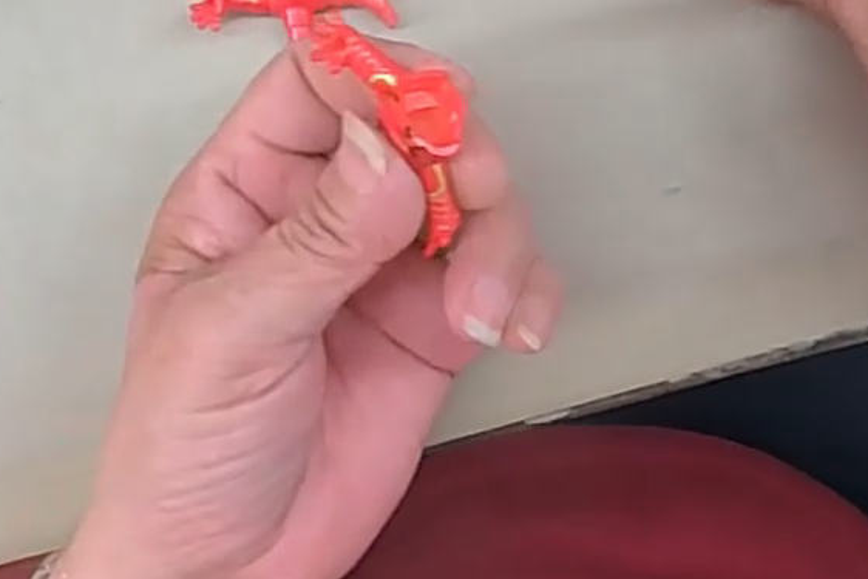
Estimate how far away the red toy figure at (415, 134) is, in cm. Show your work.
Opposite edges: (318, 18), (450, 247)
Physical span ≈ 5.0 cm
Span in pixels = √((450 − 318)² + (247 − 18)²) = 264 px
Focal length ≈ 990 px
Depth = focal length × physical span ÷ span in pixels = 990 × 5.0 ÷ 264 = 18.8 cm
